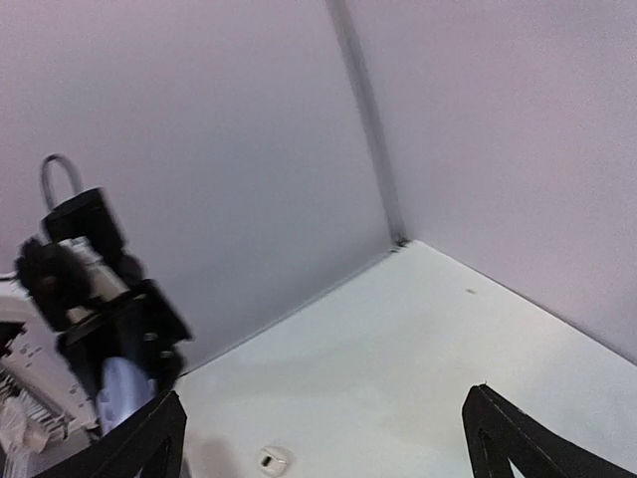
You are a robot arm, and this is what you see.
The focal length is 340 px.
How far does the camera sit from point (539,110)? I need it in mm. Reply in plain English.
379 mm or so.
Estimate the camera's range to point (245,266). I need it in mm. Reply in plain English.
Point (245,266) sits about 737 mm away.
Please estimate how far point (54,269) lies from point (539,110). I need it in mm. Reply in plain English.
Estimated: 551 mm.
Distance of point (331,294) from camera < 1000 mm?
Yes
